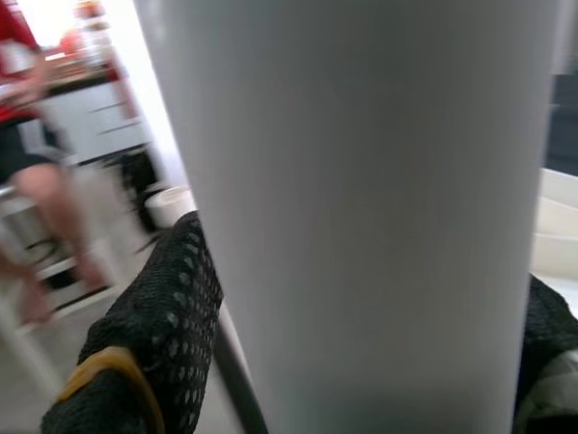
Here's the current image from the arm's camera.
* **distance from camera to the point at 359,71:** 3.9 cm
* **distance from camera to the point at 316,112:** 4.1 cm
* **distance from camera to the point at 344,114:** 4.1 cm
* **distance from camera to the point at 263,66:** 3.9 cm
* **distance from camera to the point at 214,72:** 4.2 cm
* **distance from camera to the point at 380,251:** 4.8 cm
